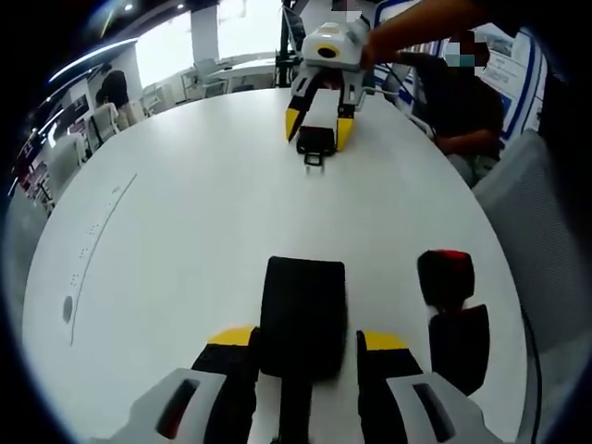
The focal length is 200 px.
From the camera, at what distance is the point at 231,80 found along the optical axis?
4.518 ft

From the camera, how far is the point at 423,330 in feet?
0.405

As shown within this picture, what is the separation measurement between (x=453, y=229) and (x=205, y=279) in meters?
0.263

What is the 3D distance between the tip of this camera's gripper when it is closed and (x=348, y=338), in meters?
0.031

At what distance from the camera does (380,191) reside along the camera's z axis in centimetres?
20.9

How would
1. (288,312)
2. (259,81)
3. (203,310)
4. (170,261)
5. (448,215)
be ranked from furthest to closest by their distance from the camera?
(259,81) → (448,215) → (170,261) → (203,310) → (288,312)

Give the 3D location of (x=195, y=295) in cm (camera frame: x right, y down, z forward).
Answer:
(-8.7, 4.7, 13.4)

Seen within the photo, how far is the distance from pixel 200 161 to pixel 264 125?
5.32 inches

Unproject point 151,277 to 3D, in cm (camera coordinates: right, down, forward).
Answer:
(-14.3, 3.9, 13.8)

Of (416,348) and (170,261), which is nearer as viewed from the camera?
(416,348)

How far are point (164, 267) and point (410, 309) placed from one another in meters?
0.217

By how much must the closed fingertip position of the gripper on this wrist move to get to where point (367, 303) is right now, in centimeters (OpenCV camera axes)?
(4.4, -0.7, 2.2)

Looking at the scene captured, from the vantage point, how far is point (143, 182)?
21.7 centimetres

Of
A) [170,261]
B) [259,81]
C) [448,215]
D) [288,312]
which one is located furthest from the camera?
[259,81]

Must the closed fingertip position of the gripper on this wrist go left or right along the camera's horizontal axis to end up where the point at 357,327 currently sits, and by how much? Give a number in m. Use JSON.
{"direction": "right", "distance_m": 0.034}

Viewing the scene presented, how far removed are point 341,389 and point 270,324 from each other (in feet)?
0.234

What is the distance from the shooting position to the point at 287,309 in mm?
101

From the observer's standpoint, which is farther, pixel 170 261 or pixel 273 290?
pixel 170 261

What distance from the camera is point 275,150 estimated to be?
0.249 m

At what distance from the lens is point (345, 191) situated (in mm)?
205

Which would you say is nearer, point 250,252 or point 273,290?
point 273,290

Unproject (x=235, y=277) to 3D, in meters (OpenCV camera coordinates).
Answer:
(-0.055, 0.032, 0.146)

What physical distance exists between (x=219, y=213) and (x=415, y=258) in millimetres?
195

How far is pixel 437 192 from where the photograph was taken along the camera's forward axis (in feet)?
0.713

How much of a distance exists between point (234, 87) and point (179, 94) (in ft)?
8.624

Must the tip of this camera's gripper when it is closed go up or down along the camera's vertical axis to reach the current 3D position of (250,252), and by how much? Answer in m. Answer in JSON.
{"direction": "up", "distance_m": 0.045}

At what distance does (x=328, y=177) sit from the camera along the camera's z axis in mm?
218
